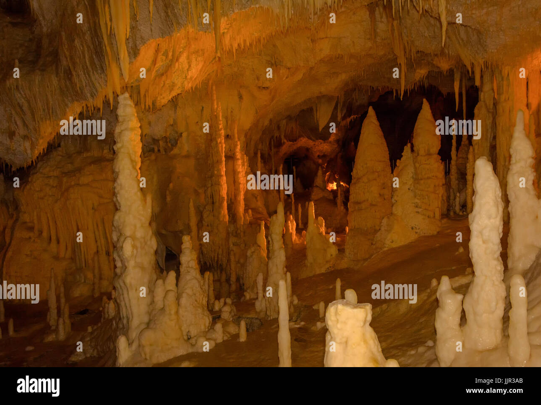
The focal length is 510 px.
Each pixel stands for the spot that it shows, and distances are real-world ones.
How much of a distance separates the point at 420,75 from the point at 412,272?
334 inches

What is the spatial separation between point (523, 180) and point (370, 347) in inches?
130

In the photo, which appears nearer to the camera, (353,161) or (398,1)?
(398,1)

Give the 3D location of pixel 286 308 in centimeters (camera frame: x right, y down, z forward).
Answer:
(20, 130, 620)

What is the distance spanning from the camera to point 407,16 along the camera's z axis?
11902 mm

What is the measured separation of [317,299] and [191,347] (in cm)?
323

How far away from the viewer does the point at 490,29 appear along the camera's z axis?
10.9 m

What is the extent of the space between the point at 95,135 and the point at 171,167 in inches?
103

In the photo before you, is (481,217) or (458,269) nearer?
(481,217)

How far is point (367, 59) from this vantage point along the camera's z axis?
15387 mm

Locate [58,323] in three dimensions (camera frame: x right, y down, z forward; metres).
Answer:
(-4.88, 2.80, 11.66)

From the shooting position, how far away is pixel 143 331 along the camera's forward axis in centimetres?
813

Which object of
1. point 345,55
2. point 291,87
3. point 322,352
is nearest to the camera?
point 322,352

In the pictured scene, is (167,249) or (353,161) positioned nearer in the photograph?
(167,249)

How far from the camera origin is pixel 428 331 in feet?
22.7

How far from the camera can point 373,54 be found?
1482 centimetres

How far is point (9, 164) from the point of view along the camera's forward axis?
12.5 metres

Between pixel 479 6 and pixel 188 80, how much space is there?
21.9 feet

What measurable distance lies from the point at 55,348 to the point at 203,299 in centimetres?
433

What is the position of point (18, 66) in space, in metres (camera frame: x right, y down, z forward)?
(-5.27, -2.85, 10.57)

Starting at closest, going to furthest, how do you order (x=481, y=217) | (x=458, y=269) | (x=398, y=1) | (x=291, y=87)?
(x=481, y=217) → (x=458, y=269) → (x=398, y=1) → (x=291, y=87)

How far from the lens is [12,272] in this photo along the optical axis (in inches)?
587

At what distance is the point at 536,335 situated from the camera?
4.96m
